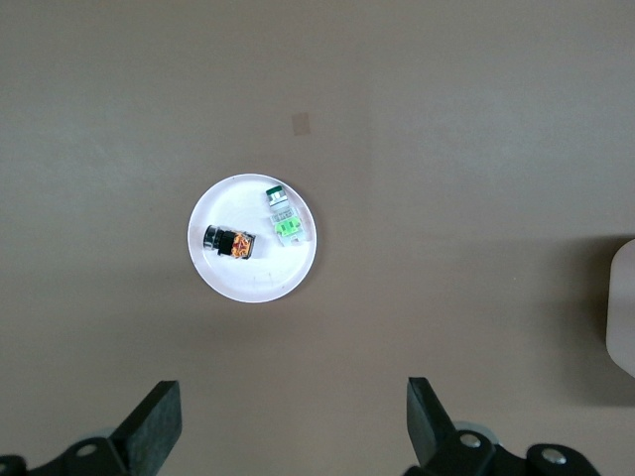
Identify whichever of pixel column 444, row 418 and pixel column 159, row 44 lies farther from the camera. pixel column 159, row 44
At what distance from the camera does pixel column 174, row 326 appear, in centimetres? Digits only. 58.9
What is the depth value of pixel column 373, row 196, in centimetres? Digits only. 55.1
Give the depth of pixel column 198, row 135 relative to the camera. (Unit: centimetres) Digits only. 55.2
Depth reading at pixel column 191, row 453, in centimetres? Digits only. 61.2
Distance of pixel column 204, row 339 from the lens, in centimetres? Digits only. 58.9
